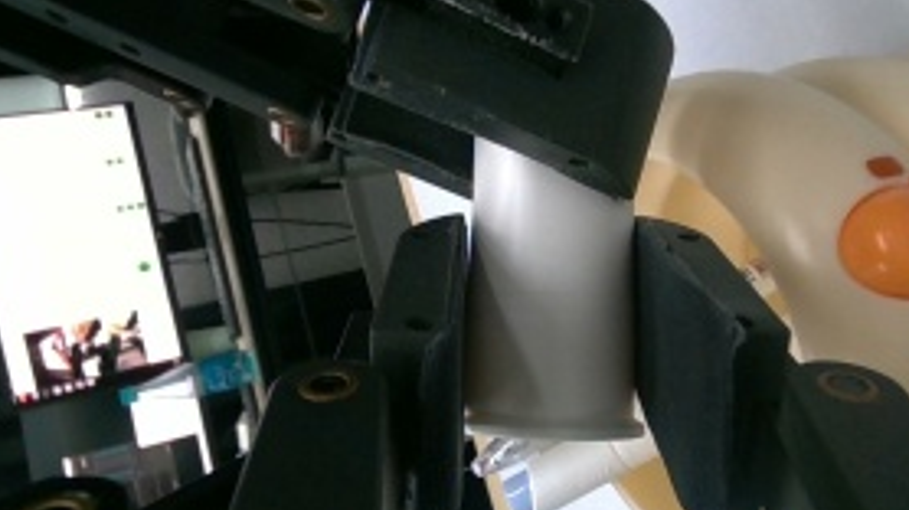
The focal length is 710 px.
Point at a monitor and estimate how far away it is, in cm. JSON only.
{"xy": [47, 165], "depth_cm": 136.5}
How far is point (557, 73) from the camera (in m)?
0.081
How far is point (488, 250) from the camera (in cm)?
9.5
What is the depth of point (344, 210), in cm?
185.1
